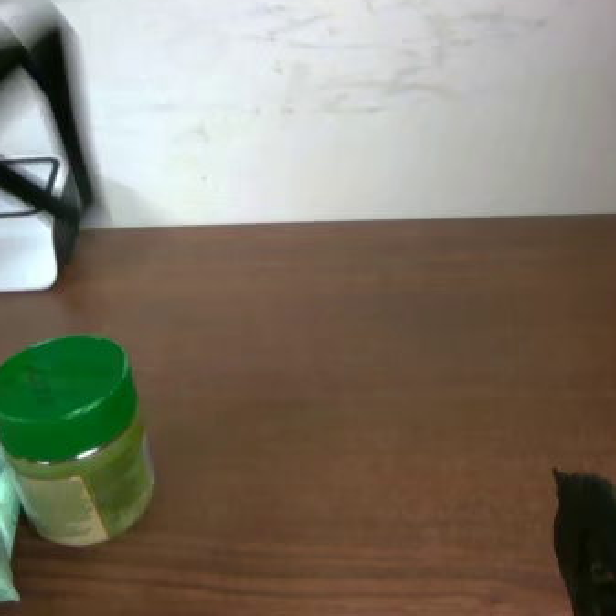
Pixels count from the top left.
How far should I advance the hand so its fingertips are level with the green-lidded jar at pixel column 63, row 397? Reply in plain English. The approach-axis offset between the TCP and the green-lidded jar at pixel column 63, row 397 is 14.8 centimeters.
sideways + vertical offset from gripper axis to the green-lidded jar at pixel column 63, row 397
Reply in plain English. To line the gripper up with the green-lidded jar at pixel column 63, row 397 in its own frame, it should move 8.5 centimeters left and 8.5 centimeters down.
